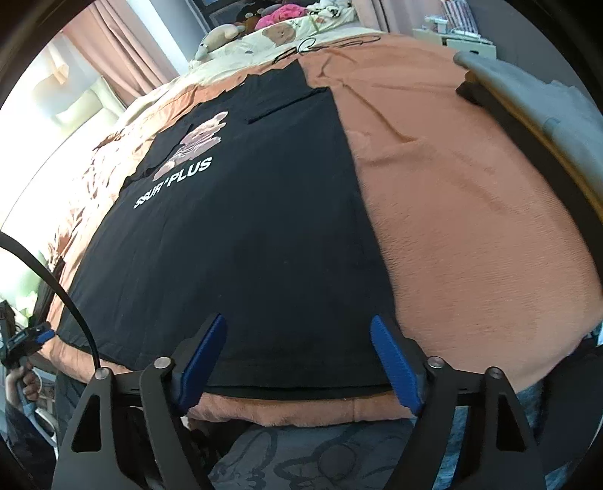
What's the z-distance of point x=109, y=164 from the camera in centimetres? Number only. 73.4
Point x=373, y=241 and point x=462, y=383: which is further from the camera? point x=373, y=241
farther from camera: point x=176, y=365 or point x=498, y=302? point x=498, y=302
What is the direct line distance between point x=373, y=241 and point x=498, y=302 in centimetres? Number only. 11.5
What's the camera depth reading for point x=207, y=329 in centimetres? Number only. 9.6
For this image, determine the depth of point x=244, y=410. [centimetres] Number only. 14.2
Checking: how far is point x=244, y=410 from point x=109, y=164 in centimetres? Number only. 112.4
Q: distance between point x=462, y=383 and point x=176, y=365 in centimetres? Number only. 10.4
